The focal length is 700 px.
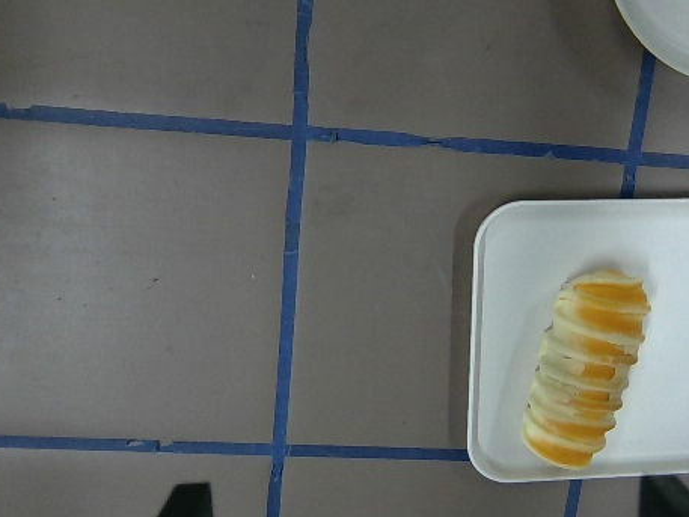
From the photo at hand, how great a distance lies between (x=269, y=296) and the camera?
1.645ft

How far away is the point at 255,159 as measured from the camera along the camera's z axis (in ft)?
1.56

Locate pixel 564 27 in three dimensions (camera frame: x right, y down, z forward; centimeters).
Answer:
(14.8, -15.6, 46.4)

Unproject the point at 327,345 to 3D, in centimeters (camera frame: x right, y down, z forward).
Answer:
(-1.2, 6.4, 51.4)

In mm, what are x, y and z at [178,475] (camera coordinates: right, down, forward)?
(-124, 163, 535)

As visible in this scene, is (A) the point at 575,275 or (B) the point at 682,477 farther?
(B) the point at 682,477

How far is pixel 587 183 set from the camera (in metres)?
0.49

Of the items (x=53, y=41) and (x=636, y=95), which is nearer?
(x=53, y=41)

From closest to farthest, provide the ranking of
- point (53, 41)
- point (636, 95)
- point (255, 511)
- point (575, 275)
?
1. point (53, 41)
2. point (636, 95)
3. point (575, 275)
4. point (255, 511)

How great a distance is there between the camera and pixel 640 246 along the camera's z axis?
1.659 ft

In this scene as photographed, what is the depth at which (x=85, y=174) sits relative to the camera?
0.47 meters

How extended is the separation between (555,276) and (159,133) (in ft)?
0.97

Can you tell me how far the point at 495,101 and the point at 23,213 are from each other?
1.073ft

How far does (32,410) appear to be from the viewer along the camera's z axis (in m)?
0.51

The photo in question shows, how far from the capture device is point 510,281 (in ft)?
1.66

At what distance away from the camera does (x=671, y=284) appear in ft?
1.69

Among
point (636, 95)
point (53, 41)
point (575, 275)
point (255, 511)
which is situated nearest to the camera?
point (53, 41)

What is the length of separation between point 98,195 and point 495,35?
287 mm

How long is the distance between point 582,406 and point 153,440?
312mm

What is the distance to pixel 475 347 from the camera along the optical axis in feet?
1.68

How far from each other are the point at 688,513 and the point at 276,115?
38.8cm

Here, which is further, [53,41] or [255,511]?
[255,511]

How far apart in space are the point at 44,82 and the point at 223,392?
24.5 cm
